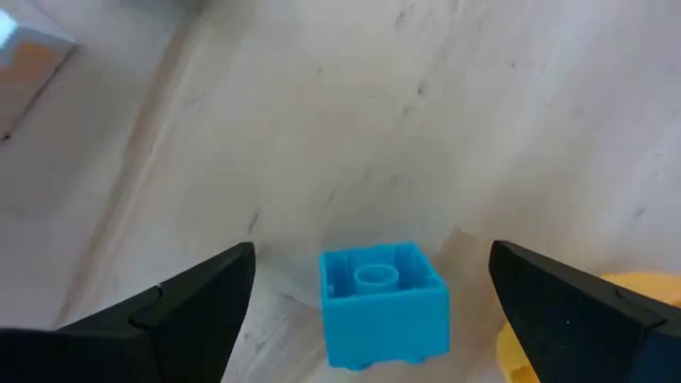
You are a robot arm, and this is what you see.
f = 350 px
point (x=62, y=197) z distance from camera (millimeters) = 103
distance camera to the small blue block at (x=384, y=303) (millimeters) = 83
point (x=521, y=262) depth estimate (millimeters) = 90
